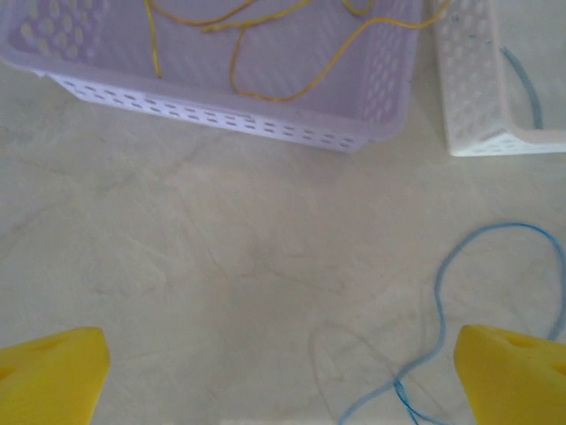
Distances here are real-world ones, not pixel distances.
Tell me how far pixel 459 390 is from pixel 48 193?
0.369 m

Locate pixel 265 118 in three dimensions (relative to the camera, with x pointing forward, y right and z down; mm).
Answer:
(212, -7, -58)

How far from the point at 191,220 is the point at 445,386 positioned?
0.805 ft

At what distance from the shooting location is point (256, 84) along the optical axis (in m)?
0.296

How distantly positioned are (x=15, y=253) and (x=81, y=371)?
24.8 cm

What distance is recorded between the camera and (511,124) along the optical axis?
21.8 centimetres

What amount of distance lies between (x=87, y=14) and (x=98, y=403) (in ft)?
1.001

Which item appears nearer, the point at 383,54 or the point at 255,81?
the point at 383,54

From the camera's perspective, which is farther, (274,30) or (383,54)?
(274,30)

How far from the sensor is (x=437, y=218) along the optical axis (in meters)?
0.293

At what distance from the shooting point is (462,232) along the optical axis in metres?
0.293

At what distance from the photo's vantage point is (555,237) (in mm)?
297

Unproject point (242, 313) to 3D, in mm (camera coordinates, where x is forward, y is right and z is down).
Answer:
(276, -28, 79)

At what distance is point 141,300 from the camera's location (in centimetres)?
27.3

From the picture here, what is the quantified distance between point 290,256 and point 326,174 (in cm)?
7.4

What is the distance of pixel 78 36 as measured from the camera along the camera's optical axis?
0.884 ft

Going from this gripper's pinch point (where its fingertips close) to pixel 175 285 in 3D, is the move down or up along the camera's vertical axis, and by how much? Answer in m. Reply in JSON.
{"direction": "down", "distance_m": 0.022}

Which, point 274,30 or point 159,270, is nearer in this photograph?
point 159,270

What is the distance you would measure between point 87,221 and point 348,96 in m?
0.240

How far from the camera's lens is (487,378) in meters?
0.081

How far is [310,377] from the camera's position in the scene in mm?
273

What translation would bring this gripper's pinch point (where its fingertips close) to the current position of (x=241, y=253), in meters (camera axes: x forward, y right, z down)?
(0.188, -0.030, -0.003)

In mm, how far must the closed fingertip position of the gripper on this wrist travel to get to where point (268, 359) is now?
197

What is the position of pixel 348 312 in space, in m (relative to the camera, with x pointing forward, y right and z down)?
(0.280, 0.057, 0.080)

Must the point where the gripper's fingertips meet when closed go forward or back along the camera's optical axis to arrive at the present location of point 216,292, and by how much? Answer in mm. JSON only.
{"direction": "forward", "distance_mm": 184}
